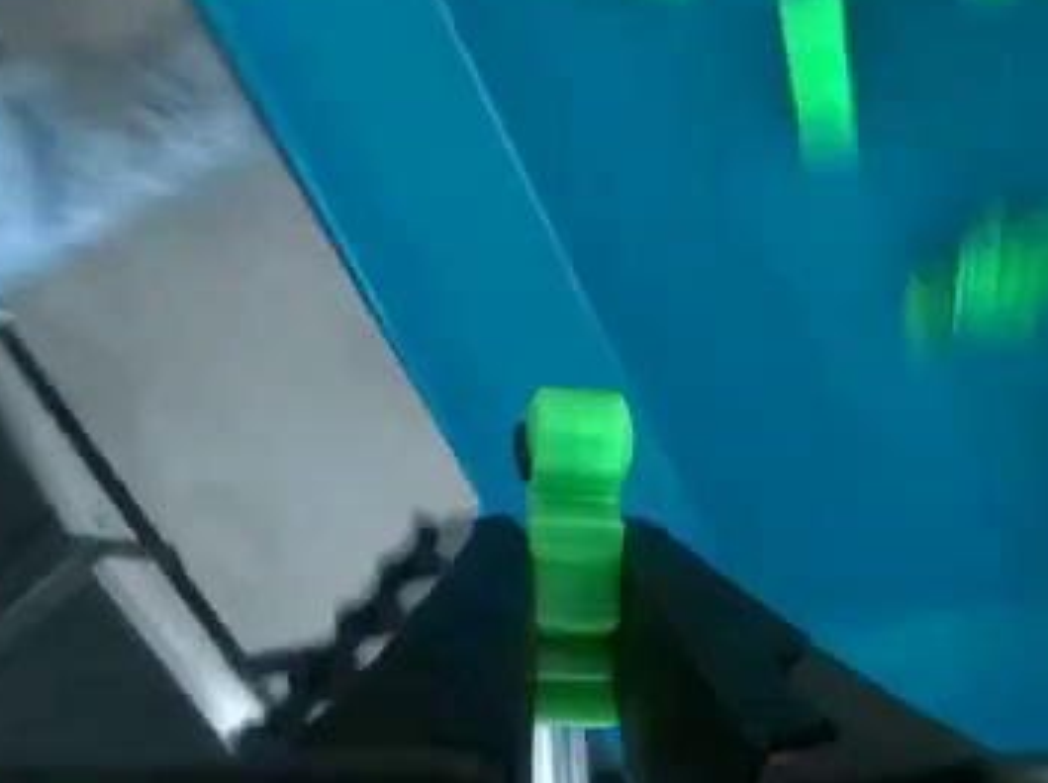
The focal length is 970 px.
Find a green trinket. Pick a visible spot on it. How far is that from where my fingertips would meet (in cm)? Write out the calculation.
Where the fingertips would meet: pixel (589, 561), depth ≈ 10.9 cm
Green trinket: pixel (571, 493), depth ≈ 10.0 cm
Ahead = object depth - fingertip depth = 10.0 - 10.9 = -0.9 cm
Right of the fingertips ≈ -0.3 cm
Down from the fingertips ≈ -0.8 cm
Straight-line distance = √(ahead² + right² + down²) = √((-0.9)² + (-0.3)² + (-0.8)²) = 1.2 cm
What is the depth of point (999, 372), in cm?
21.5
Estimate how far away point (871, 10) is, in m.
0.192
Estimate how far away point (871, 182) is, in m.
0.208
